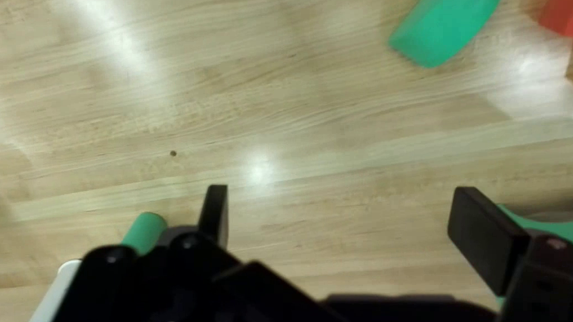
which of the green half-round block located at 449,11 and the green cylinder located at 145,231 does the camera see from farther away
Checking the green half-round block located at 449,11 against the green cylinder located at 145,231, the farther from the camera turns out to be the green cylinder.
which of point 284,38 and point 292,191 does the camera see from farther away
Checking point 284,38 against point 292,191, the farther from the camera turns out to be point 292,191.
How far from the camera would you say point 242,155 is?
The photo places point 242,155 at a depth of 41.1 centimetres.
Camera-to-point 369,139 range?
The distance between the lens and point 369,139 is 38.8 centimetres.
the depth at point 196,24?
The camera sees point 196,24 at a depth of 35.1 centimetres.
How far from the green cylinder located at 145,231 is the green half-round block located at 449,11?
The real-world distance between the green half-round block located at 449,11 and the green cylinder located at 145,231 is approximately 34.8 centimetres.
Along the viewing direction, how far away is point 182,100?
Measured from the camera, point 182,100 is 38.8 centimetres away.
